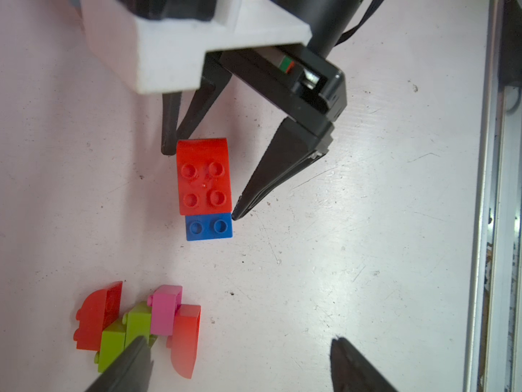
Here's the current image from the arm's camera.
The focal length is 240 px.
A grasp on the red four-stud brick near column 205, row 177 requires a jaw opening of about 0.036 m.
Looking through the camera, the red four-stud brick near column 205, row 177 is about 0.167 m away.
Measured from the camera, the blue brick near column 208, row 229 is 0.173 m away.
